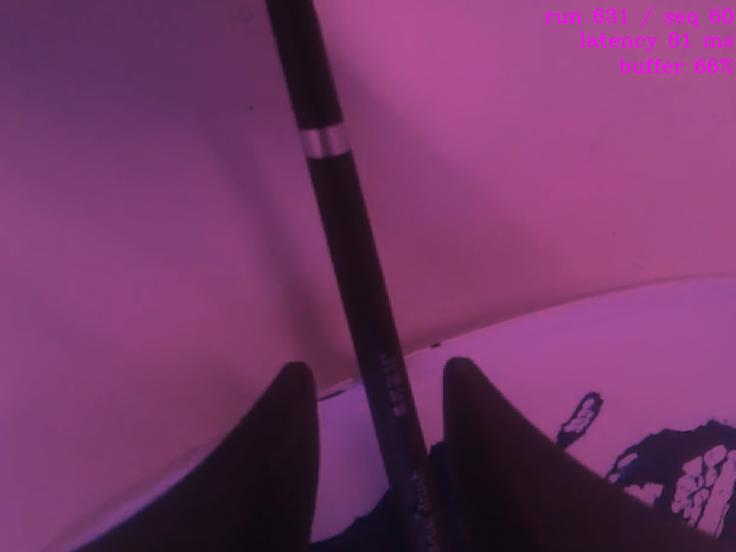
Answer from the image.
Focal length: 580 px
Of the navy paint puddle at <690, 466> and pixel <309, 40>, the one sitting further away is the navy paint puddle at <690, 466>.
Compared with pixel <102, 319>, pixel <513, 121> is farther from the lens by 25 mm.
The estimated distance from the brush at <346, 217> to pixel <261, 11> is 55 mm.
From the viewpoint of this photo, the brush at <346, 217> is 122 mm away.
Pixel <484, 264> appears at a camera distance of 165 mm.
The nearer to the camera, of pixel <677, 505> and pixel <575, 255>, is pixel <575, 255>.
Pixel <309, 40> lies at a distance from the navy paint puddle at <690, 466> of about 182 mm.
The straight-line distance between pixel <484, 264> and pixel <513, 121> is 41 mm.
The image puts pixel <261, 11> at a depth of 134 mm.
